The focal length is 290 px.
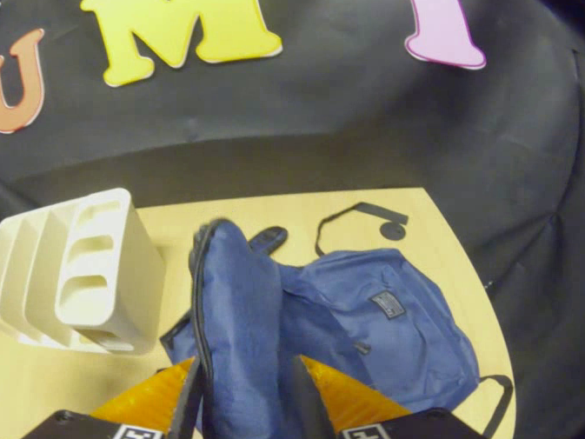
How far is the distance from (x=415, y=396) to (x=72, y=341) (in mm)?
579

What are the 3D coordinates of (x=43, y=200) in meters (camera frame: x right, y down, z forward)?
(-0.685, -0.096, 0.579)

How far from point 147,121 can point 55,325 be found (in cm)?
47.2

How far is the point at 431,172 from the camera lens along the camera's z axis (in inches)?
24.71

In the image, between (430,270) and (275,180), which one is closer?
(430,270)

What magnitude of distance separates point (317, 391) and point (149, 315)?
388 mm

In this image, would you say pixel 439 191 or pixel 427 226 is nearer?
pixel 427 226

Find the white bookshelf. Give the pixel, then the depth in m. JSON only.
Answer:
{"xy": [72, 276], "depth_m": 0.300}

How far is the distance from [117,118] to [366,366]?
2.175 feet

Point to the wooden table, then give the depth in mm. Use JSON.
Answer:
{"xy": [37, 381], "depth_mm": 289}

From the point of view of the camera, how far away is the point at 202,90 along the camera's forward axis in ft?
1.521

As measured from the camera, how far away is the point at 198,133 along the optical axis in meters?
0.516

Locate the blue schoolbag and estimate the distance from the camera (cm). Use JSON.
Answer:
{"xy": [376, 320], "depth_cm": 37.5}

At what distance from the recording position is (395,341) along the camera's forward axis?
34.6 centimetres

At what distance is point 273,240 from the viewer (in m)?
0.528

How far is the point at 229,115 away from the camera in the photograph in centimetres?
49.7

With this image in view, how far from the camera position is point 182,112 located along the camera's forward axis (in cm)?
48.7

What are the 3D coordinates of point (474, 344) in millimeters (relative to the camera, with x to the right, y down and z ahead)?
(318, 212, 363)

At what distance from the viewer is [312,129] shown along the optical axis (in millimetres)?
525

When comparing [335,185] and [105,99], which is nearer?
[105,99]
